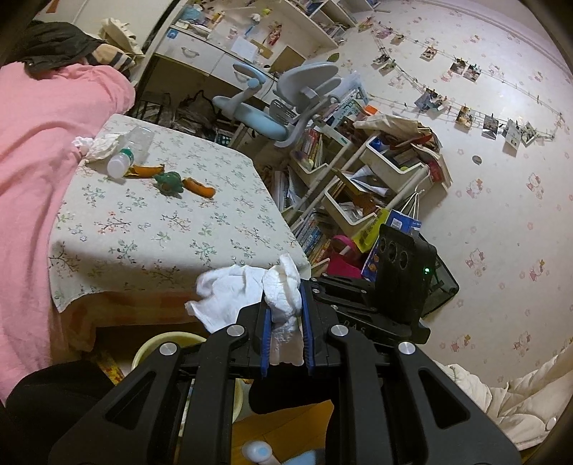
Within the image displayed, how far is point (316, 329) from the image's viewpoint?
0.260 ft

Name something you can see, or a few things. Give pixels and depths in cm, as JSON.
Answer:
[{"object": "crumpled white tissue", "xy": [282, 286], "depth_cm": 10.7}, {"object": "blue-grey chair", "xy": [286, 100], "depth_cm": 84.8}, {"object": "desk", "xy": [214, 53], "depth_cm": 96.6}]

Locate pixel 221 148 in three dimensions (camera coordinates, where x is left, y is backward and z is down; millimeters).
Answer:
(209, -672, -277)

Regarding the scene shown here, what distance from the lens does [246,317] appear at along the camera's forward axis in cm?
8.8

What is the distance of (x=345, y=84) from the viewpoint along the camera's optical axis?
0.995 metres

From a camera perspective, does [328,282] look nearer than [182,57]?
Yes

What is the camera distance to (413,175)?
0.771 meters

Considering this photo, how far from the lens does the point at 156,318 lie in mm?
399

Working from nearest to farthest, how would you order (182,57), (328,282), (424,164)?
(328,282) → (424,164) → (182,57)

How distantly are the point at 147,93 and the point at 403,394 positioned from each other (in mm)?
1967

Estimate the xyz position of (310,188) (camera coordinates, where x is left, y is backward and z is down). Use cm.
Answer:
(-13.7, -116.9, -23.6)

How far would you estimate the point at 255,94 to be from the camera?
1.315m

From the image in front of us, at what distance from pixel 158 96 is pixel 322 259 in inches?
67.56

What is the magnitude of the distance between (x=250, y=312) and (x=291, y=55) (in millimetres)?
2219

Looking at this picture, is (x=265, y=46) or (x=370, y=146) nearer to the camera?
(x=370, y=146)

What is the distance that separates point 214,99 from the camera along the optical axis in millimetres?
883

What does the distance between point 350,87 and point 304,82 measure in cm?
39.4

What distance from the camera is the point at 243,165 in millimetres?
685
